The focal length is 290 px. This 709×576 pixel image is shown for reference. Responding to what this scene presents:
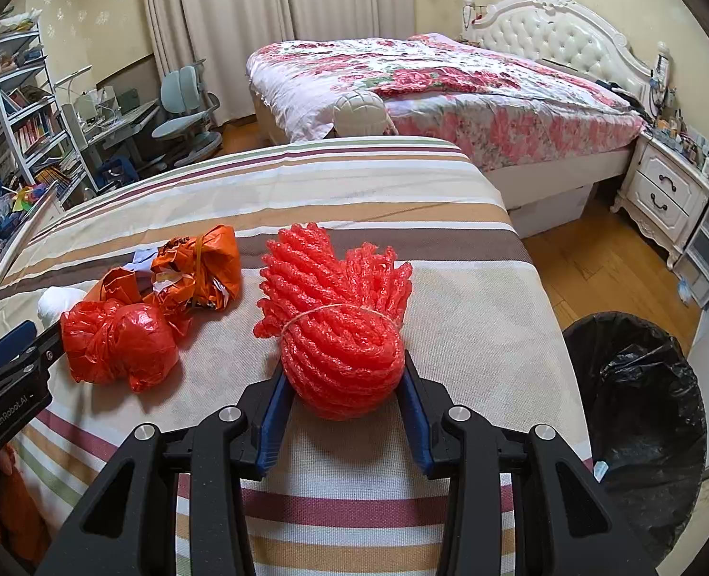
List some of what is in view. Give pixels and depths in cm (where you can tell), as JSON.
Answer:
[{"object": "white nightstand", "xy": [664, 198]}, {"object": "floral quilt", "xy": [440, 84], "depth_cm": 48.3}, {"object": "black-lined trash bin", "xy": [640, 408]}]

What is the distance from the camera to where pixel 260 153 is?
29.3 cm

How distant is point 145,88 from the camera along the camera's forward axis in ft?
5.349

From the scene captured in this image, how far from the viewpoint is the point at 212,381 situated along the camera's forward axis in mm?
125

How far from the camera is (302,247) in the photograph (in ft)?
0.364

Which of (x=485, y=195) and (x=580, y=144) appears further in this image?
(x=580, y=144)

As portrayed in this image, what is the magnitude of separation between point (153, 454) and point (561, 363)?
6.68 inches

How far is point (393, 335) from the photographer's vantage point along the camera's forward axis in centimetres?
9.4

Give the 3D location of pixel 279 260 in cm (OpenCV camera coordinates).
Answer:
(-2.9, -1.1, 11.1)

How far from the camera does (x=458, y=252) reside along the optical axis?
6.70 inches

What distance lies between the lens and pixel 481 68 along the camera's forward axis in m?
0.650

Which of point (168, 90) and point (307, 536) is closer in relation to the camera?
point (307, 536)

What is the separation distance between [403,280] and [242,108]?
2837 millimetres

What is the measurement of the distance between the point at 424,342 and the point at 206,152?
2.287 metres

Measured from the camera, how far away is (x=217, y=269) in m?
0.146

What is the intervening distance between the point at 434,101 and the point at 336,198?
0.443 m

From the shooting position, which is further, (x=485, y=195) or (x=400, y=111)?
(x=400, y=111)

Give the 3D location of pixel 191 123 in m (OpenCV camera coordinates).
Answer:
(-1.163, -1.186, 1.633)
